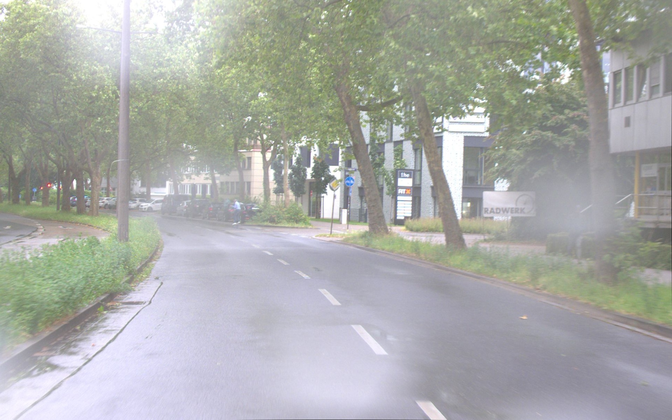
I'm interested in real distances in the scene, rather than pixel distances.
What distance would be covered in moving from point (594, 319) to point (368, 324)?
3648 mm

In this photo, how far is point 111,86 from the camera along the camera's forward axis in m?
71.8

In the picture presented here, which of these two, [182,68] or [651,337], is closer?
[651,337]

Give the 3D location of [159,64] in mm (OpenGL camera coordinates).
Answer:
(-11137, 8976, -76799)

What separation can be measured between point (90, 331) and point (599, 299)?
807 centimetres

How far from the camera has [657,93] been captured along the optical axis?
47465mm

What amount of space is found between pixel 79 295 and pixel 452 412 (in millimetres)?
6717

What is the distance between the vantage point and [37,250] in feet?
52.1

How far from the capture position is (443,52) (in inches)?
1197

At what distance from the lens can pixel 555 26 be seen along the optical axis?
2935 cm

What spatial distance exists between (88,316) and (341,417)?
7.28 m

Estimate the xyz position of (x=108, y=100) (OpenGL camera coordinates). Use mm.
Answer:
(-13396, 6178, -71235)

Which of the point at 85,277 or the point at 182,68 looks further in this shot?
the point at 182,68

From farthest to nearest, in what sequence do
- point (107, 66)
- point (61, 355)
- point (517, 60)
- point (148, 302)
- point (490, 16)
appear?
point (107, 66) → point (517, 60) → point (490, 16) → point (148, 302) → point (61, 355)

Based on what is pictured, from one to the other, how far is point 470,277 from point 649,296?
300 inches

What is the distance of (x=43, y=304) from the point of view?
41.2 feet

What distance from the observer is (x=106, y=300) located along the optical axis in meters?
17.3

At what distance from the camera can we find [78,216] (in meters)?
79.7

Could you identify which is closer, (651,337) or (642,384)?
(642,384)

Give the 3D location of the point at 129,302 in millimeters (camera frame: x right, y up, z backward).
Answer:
(-3245, -1531, -19063)

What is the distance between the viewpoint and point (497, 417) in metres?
9.00

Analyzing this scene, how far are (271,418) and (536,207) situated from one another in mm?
49632

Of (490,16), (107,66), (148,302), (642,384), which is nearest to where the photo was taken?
(642,384)
